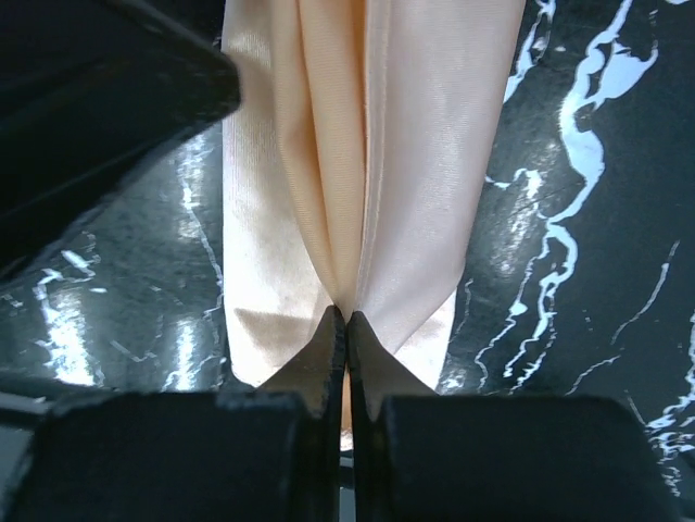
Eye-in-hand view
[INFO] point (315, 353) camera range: 103 mm
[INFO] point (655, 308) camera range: 188 mm
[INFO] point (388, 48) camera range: 125 mm
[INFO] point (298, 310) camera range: 176 mm
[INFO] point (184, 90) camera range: 91 mm
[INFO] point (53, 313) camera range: 201 mm
